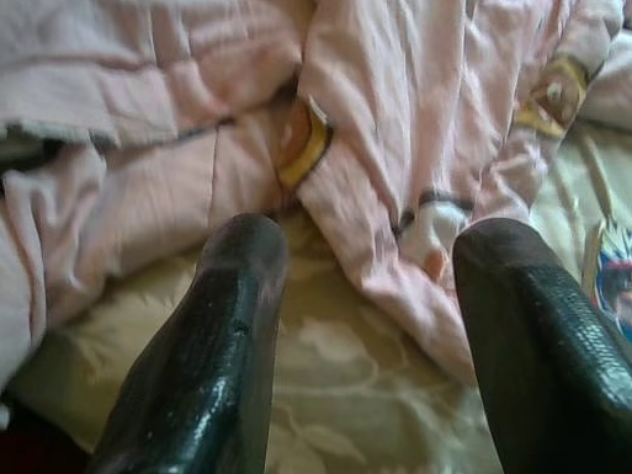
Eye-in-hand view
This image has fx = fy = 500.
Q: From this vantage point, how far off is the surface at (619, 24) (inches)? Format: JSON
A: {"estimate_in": 15.9}
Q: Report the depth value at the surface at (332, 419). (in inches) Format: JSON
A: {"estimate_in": 12.3}
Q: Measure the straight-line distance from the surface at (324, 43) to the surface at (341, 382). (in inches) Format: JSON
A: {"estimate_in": 8.7}
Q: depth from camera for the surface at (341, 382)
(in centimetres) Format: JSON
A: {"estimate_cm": 31.3}
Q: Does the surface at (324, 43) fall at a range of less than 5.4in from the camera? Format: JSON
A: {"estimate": false}
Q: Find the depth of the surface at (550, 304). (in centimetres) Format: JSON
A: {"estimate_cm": 6.6}
